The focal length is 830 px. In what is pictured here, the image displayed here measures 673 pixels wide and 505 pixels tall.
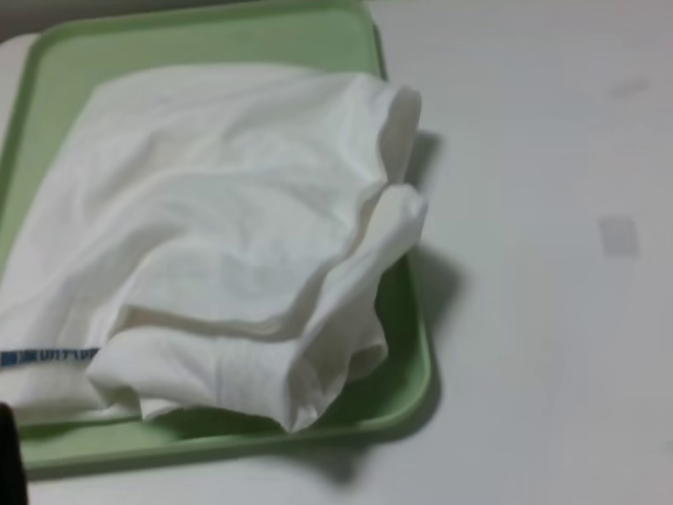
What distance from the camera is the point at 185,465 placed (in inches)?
16.46

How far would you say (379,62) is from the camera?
0.606 meters

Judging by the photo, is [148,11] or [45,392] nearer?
[45,392]

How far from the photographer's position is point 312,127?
470mm

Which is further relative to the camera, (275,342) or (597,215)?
(597,215)

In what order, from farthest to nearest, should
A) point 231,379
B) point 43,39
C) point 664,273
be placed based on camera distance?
1. point 43,39
2. point 664,273
3. point 231,379

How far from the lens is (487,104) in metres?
0.565

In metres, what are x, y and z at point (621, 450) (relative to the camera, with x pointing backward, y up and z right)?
(-0.404, -0.095, 0.136)

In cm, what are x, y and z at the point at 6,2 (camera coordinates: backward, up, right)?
(-70.1, 21.1, -27.9)

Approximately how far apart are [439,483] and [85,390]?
6.97 inches

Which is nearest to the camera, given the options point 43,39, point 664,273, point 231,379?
point 231,379

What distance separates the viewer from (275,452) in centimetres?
41.9

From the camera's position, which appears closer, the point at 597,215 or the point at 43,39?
the point at 597,215

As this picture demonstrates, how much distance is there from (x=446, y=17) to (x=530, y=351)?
30.4 cm

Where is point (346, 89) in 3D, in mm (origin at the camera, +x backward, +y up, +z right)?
(-488, 96, 6)

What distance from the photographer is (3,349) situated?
1.294 ft

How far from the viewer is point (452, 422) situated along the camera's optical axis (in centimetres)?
42.0

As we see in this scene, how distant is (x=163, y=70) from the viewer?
57.2 cm

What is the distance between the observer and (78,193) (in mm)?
457

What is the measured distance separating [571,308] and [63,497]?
27.9 cm

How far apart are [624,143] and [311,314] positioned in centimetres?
27.4

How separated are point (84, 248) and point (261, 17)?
0.311 m

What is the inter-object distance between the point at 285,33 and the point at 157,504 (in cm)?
37.3
